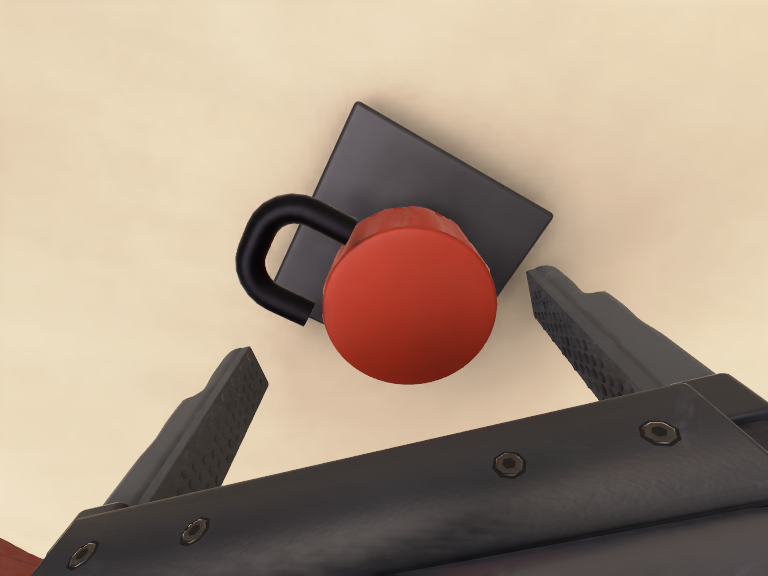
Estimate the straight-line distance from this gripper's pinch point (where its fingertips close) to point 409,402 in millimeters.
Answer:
75

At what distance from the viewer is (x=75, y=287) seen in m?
0.191

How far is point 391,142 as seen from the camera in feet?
0.482

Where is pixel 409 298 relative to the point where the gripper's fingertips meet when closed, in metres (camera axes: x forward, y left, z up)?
(-0.041, -0.005, 0.014)

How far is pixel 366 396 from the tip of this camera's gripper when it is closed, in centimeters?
7.2

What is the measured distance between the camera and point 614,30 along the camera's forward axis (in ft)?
0.484

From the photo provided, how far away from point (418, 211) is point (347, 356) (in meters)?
0.051

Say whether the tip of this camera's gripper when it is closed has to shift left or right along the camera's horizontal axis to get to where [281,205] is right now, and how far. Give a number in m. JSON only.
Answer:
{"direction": "left", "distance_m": 0.028}

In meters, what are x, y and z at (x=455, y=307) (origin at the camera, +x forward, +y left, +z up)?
(0.115, -0.021, -0.006)

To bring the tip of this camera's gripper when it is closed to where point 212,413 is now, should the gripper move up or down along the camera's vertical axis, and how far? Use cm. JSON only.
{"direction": "down", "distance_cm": 2.2}

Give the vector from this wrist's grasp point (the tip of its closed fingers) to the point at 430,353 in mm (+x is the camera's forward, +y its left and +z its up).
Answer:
(-34, -12, -3)

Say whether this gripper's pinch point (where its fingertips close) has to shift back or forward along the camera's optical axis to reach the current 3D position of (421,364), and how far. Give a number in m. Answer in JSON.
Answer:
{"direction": "back", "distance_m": 0.032}

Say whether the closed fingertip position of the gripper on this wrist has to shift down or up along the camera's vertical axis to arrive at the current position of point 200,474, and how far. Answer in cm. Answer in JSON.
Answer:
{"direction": "down", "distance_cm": 3.6}

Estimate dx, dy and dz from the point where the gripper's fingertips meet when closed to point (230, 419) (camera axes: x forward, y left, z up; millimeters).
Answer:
(-25, 53, -27)

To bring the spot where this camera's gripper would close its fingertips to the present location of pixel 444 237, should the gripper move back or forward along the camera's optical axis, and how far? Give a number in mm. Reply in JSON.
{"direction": "back", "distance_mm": 48}

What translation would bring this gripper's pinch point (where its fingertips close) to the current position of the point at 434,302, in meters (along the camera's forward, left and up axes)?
(-0.041, -0.013, 0.013)

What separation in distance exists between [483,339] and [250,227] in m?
0.074

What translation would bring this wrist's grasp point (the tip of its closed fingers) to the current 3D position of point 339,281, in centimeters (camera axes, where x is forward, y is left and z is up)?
(-4.3, 1.5, 1.9)

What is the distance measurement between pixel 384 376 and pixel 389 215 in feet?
0.168

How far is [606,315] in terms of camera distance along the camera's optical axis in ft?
0.338
